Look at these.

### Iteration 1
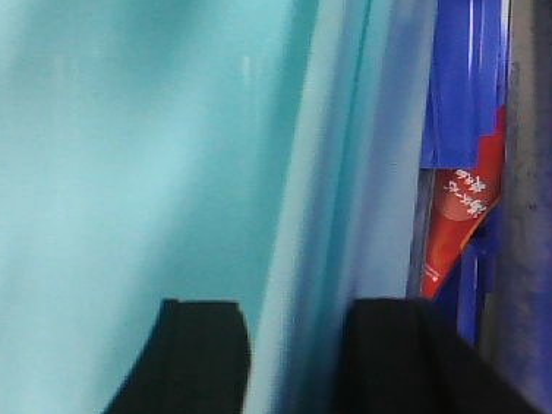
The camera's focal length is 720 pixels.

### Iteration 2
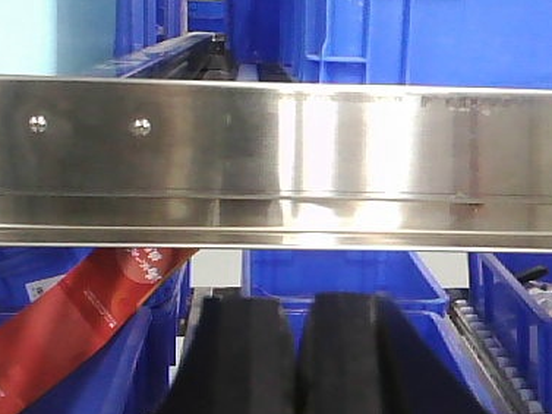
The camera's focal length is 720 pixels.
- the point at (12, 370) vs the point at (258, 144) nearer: The point at (258, 144)
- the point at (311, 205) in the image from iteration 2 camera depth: 0.401 m
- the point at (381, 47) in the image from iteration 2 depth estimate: 0.436 m
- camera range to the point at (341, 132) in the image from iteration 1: 0.129 m
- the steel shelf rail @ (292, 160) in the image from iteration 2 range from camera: 0.392 m
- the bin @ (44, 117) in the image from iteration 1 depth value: 0.242 m
